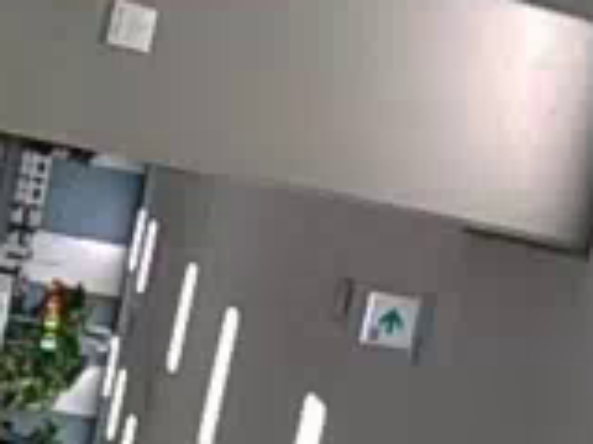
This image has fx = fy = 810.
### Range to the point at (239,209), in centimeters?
672.4 cm

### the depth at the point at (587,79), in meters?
2.530 m

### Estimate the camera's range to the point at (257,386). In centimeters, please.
548.7 cm

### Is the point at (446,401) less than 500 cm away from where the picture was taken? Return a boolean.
true

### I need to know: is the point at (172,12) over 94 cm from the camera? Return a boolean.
true

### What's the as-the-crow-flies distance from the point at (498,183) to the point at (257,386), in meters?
3.362 m

